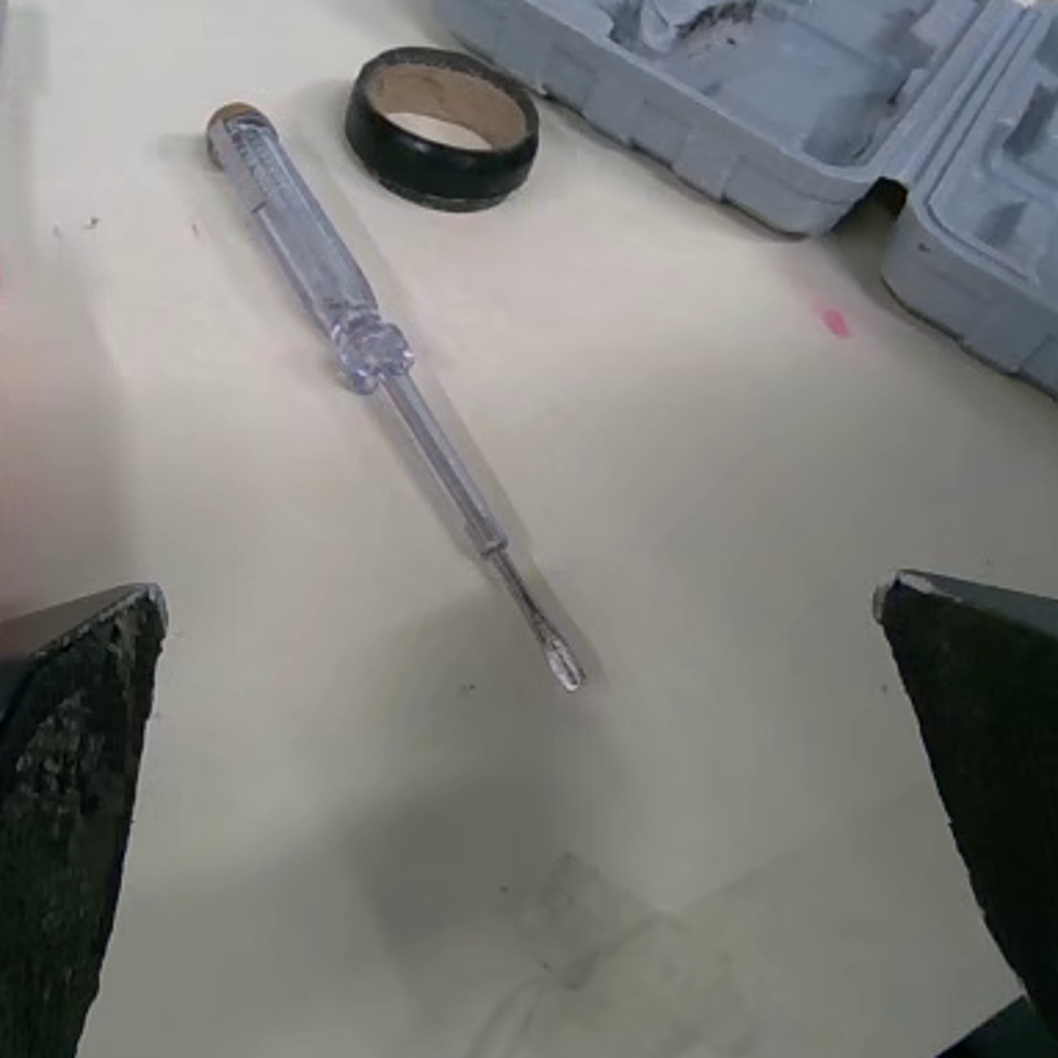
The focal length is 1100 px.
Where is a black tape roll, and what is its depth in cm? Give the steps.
Location: (407, 81)
Edges: (354, 85), (529, 173)
Size in the image = √((529 - 354)² + (173 - 85)²) = 196 px
Actual size ≈ 3.7 cm
Depth = focal length × actual size / size in the image = 1100 × 3.7 / 196 = 20.8 cm
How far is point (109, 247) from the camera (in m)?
0.176
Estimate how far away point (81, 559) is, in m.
0.139
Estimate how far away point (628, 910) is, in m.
0.130
